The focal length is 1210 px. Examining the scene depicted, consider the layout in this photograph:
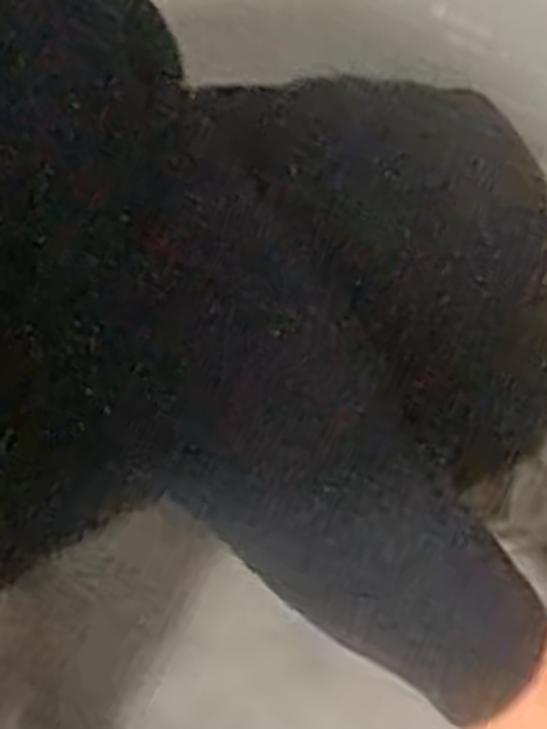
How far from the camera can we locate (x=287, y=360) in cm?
43.6

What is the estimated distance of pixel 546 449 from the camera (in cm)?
80.9

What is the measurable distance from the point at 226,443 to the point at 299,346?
0.042 metres

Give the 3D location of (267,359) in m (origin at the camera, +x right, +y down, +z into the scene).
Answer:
(-0.002, -0.002, 0.436)

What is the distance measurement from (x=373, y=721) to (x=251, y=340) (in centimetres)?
47.6

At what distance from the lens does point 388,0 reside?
40.87 inches

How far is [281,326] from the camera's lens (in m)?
0.436

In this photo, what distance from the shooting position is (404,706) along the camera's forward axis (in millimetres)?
835

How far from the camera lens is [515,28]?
39.17 inches

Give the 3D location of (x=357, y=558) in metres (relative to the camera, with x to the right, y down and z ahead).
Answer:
(0.030, 0.066, 0.433)

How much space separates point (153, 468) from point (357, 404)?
0.075 meters

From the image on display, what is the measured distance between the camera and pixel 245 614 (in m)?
0.894

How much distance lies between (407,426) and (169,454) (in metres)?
0.085

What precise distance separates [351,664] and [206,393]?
1.533 feet

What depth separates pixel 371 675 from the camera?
85.0 centimetres

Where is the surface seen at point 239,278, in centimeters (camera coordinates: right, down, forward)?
(-1.2, -3.1, 43.2)

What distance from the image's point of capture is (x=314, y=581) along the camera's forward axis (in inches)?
17.14
